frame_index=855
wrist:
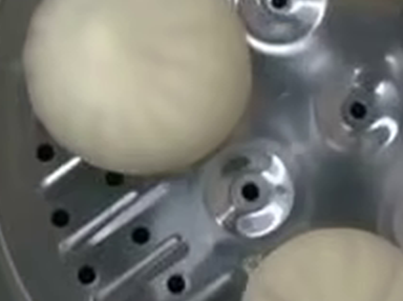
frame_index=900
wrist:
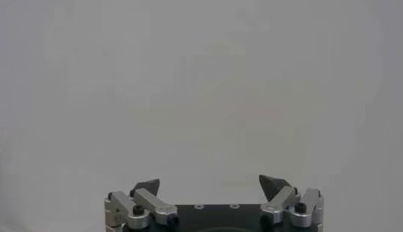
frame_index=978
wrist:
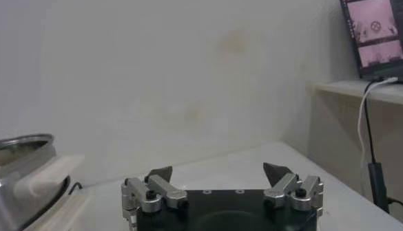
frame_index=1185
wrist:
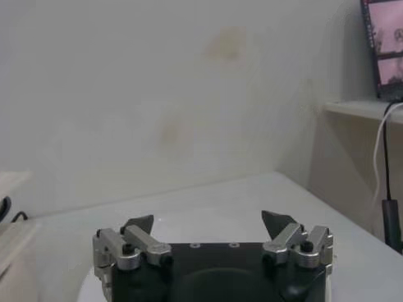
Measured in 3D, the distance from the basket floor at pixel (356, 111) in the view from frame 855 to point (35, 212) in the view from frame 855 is 13 cm.
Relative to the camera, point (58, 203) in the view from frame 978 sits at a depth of 31 cm.
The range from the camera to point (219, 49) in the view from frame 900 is 48 cm.
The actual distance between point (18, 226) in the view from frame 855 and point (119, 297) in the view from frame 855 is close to 5 cm.
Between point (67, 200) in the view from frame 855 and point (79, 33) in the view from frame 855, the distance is 7 cm.
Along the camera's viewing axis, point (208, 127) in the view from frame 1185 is 65 cm out.
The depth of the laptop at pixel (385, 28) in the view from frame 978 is 64 cm.
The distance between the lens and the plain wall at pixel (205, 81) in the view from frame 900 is 48 cm.
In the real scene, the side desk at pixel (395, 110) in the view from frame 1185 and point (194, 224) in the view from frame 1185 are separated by 43 cm, point to point.
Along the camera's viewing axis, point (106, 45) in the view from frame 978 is 59 cm out.
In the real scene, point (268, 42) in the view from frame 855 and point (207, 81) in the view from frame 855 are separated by 5 cm, point to point.
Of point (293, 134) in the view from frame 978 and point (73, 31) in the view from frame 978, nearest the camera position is point (73, 31) in the view from frame 978.
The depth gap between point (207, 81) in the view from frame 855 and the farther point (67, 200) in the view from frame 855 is 5 cm.
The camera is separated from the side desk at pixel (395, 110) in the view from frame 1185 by 51 cm.
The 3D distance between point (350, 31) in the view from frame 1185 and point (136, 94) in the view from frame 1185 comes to 55 cm.
